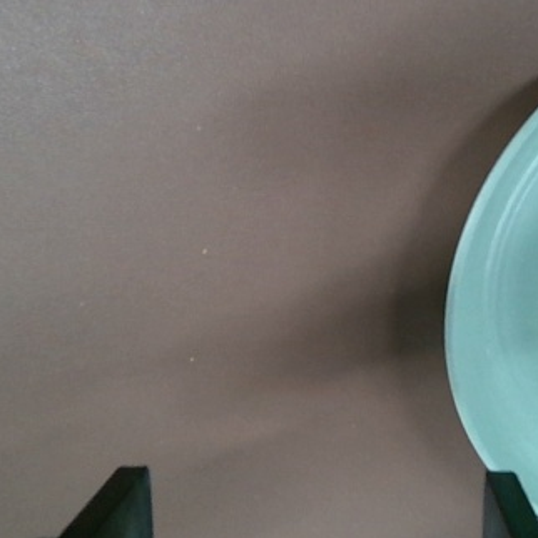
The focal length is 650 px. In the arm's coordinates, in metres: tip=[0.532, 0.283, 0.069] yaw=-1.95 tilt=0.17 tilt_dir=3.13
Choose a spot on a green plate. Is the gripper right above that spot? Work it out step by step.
Green plate: at (527, 187)
Where the gripper would land: (320, 366)
Gap right in the picture: about 0.069 m
Gap up in the picture: about 0.065 m
Picture right, in the arm's axes = (cos(yaw), sin(yaw)) = (cos(-1.95), sin(-1.95)) = (-0.370, -0.929)
Picture up, in the arm's axes = (-sin(yaw), cos(yaw)) = (0.929, -0.370)
Move = gap right * picture right + gap up * picture up = 0.069 * (-0.370, -0.929) + 0.065 * (0.929, -0.370) = (0.035, -0.088) m
New position = tip + move = (0.532, 0.283) + (0.035, -0.088) = (0.567, 0.195) m
Length of the move = sqrt(0.035^2 + (-0.088)^2) = 0.095 m
Lined up (within 0.02 m)? 0.095 >= 0.02, so no
